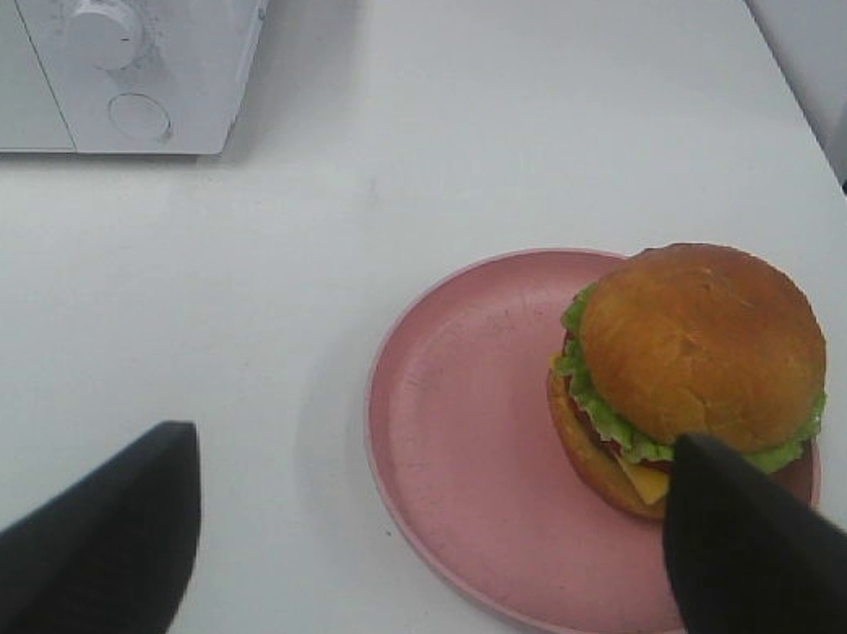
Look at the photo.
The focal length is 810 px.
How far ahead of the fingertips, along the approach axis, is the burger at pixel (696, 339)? 16.8cm.
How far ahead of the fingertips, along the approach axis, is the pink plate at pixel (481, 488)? 21.3cm.
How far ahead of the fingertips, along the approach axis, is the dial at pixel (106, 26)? 36.0cm.
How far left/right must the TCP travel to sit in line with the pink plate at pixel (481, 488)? Right: 1.6cm.
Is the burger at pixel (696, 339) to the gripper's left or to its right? Right.
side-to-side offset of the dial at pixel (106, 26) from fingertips Left: 17.6cm.
